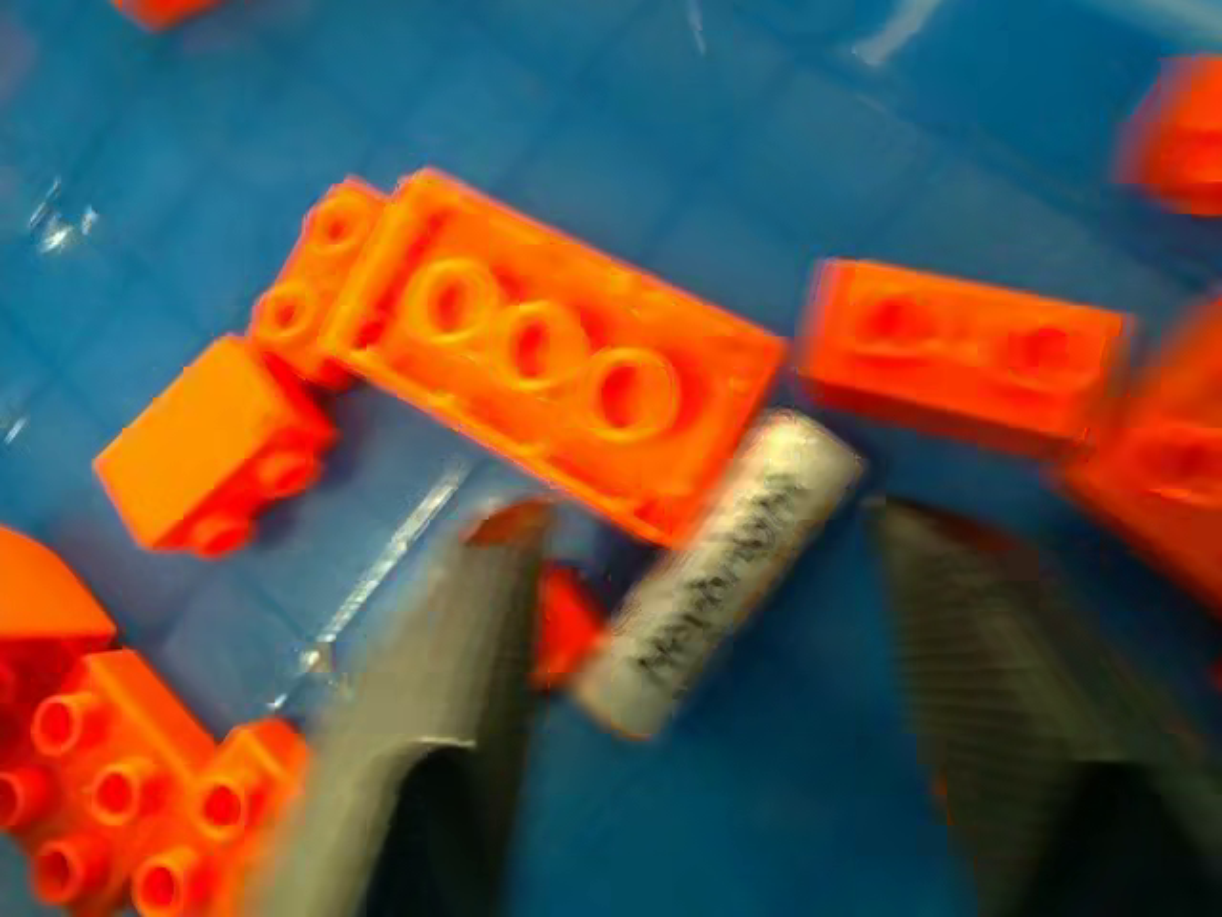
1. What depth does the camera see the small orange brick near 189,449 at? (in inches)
5.0 inches
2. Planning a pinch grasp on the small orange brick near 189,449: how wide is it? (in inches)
1.0 inches
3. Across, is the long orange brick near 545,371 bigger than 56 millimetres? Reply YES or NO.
NO
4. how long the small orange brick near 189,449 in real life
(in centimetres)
3.9 centimetres
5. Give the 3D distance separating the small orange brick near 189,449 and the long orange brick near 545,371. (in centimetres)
6.3 centimetres
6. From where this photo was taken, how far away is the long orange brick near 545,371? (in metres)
0.113 metres
